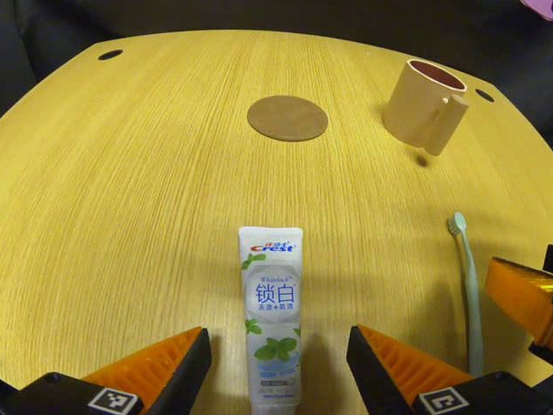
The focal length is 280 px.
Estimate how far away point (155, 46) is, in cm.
39.8
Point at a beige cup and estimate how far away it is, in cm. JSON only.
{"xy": [424, 108], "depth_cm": 24.6}
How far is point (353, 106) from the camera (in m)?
0.323
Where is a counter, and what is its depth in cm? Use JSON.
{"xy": [102, 208], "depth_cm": 20.9}
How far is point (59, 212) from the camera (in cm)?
19.9
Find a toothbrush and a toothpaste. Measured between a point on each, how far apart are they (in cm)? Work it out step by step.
Toothbrush: at (468, 287), depth: about 19.1 cm
Toothpaste: at (272, 328), depth: about 14.5 cm
Gap in the image plane: about 15.9 cm
Depth gap = 19.1 - 14.5 = 4.6 cm
Distance = sqrt(gap in the image plane^2 + depth gap^2) = sqrt(15.9^2 + 4.6^2) = 16.6 cm
